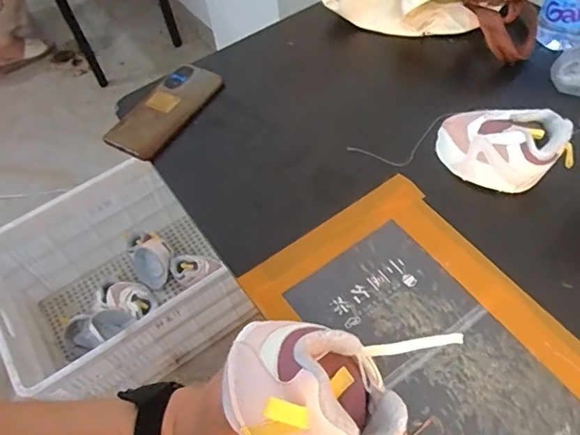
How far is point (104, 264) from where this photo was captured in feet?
4.427

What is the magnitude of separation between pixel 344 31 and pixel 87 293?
3.252 feet

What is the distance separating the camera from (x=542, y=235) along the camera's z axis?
484mm

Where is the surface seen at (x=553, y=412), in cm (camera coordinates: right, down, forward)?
(21.3, 15.8, 38.5)

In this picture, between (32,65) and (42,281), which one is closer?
(42,281)

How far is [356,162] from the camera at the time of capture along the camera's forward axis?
21.90 inches

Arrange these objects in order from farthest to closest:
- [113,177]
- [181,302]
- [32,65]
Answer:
[32,65]
[113,177]
[181,302]

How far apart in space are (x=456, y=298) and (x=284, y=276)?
0.168m

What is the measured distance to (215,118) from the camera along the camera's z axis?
0.600 metres

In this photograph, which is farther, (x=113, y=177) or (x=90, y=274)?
(x=90, y=274)

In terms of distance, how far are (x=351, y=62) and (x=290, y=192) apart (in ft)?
0.844

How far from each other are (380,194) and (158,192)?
35.86 inches

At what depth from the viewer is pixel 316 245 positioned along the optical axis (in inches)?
19.65

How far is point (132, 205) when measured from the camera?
1.275 m

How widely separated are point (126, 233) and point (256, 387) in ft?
3.796

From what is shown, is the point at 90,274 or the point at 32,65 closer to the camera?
the point at 90,274

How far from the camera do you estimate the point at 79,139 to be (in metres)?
1.738

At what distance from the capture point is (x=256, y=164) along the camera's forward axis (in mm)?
553

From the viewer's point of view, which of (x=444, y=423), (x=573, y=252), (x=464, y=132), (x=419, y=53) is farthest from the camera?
(x=419, y=53)

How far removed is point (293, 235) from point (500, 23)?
0.396 metres

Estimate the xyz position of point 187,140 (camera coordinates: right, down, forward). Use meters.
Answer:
(-0.127, -0.095, 0.588)

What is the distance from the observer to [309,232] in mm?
506

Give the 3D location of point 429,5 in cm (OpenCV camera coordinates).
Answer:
(18.9, -28.7, 64.5)
